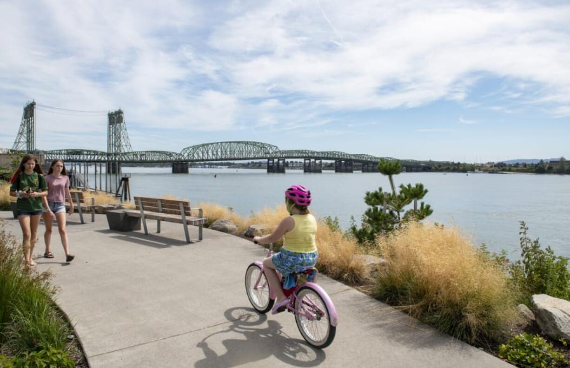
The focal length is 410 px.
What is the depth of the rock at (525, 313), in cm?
458.6
